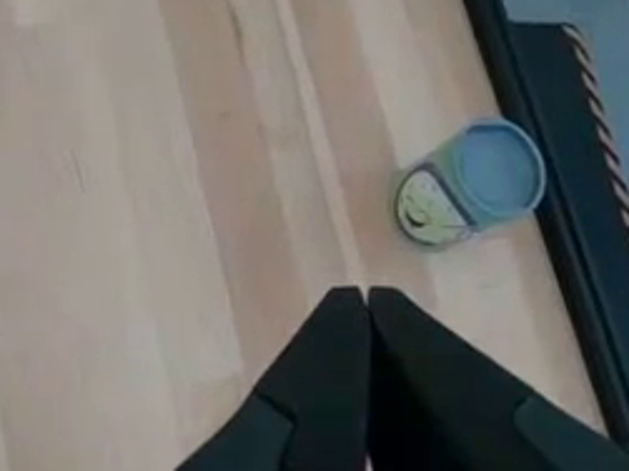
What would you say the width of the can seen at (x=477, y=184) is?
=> roughly 2.3 inches
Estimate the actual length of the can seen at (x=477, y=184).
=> roughly 3.9 inches
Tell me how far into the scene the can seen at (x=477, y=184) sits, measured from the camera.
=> roughly 19.0 inches
